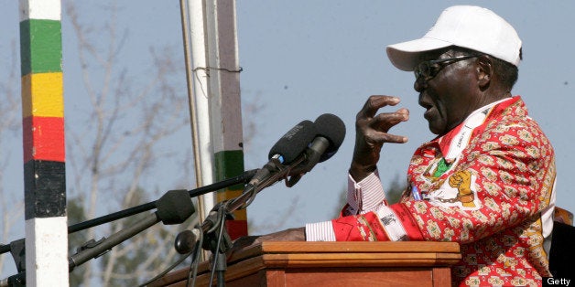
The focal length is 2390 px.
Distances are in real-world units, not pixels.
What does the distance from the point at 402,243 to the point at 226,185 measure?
1.80ft

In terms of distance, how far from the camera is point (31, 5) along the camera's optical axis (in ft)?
20.0

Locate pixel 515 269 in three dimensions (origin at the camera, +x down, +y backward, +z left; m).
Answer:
(0.39, -7.42, -0.71)

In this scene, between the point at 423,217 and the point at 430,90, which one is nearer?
the point at 423,217

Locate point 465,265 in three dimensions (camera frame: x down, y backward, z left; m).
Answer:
(0.38, -7.45, -0.55)

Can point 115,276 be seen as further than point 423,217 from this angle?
Yes

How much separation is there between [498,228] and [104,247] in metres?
1.44

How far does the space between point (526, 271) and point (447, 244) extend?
85 cm

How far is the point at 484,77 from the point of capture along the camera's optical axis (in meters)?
8.18

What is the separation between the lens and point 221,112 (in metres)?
9.59

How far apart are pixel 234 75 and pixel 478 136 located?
2.19 meters

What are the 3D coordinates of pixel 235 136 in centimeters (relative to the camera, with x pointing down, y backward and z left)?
(-3, -959, 21)

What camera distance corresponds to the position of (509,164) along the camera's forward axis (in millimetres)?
7258

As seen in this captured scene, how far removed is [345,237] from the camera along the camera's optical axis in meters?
6.99

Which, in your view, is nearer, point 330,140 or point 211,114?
point 330,140

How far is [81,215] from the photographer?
28.6 meters

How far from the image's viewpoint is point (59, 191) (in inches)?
239

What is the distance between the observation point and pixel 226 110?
9.59 m

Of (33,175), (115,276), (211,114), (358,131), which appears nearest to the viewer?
(33,175)

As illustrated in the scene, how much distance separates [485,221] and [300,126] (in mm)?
640

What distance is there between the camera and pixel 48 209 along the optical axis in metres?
6.02

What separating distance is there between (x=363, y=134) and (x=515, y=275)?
0.90m

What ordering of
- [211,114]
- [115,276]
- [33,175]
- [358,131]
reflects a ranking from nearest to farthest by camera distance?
[33,175] < [358,131] < [211,114] < [115,276]
